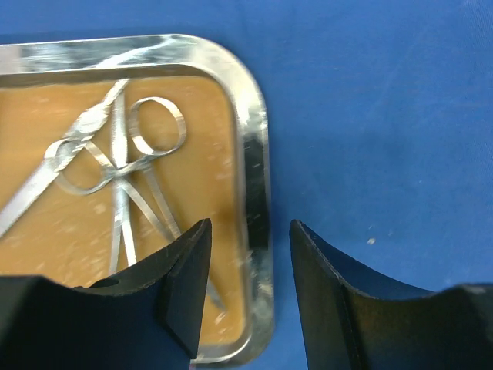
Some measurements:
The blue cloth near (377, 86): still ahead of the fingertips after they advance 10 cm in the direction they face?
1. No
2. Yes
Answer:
1
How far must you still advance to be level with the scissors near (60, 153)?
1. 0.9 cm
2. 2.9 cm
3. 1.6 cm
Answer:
2
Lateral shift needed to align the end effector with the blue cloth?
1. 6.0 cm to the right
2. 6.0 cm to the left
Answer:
1
